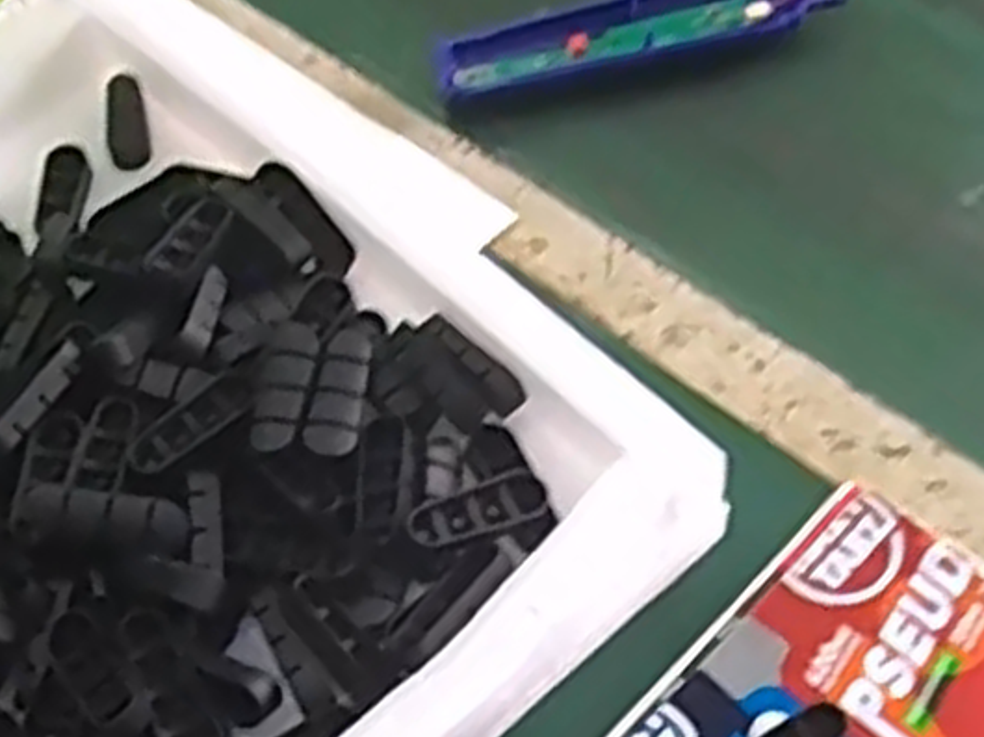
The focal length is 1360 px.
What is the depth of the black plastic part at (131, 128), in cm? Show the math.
Edges: (118, 73), (134, 172)
Physical size ~ 4.0 cm
Size in the image = sqrt((134 - 118)**2 + (172 - 73)**2) = 100 px
Depth = focal length * physical size / size in the image = 1360 * 4.0 / 100 = 54.4 cm
